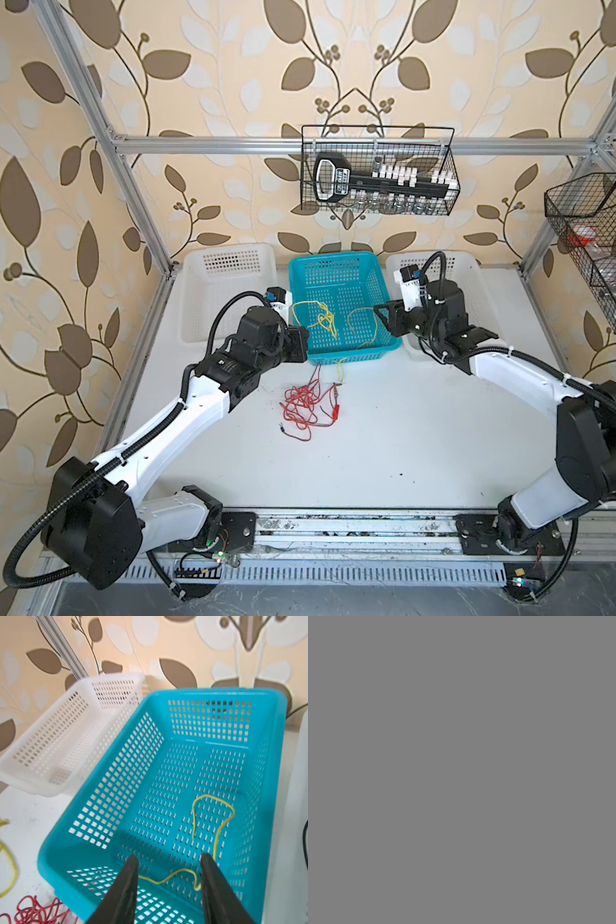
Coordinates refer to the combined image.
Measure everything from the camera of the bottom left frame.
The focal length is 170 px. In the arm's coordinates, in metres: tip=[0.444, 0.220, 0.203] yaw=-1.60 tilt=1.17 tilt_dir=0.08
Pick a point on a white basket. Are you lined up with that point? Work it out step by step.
White basket: at (298, 775)
Where the gripper would land if lowered straight down: (202, 895)
Error right in the picture ≈ 0.125 m
Error up in the picture ≈ 0.089 m
Picture right, in the arm's axes = (cos(yaw), sin(yaw)) = (cos(-1.60), sin(-1.60)) = (-0.029, -1.000)
Picture up, in the arm's axes = (-sin(yaw), cos(yaw)) = (1.000, -0.029)
Move = error right × picture right + error up × picture up = 0.125 × (-0.029, -1.000) + 0.089 × (1.000, -0.029) = (0.085, -0.128) m
Goal = tip + move = (0.444, 0.220) + (0.085, -0.128) = (0.529, 0.092) m
Distance to move = √(0.085² + (-0.128)²) = 0.154 m
Lined up (within 0.02 m)? 0.154 ≥ 0.02, so no
